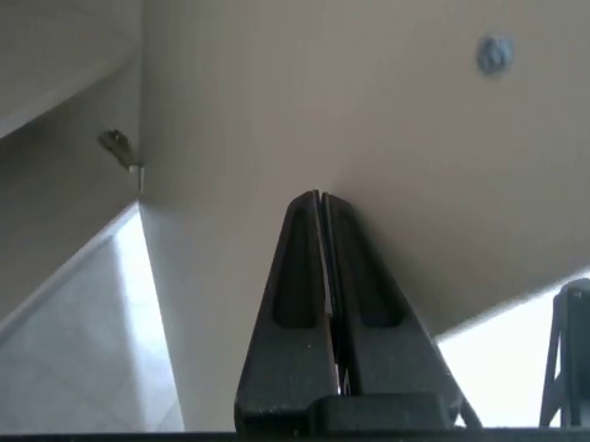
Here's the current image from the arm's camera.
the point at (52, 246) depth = 53.8 centimetres
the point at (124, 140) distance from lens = 55.8 centimetres
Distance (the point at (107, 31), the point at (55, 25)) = 4.8 centimetres
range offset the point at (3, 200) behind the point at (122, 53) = 12.4 centimetres
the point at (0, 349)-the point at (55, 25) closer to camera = The point at (55, 25)
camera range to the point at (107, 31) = 41.8 centimetres
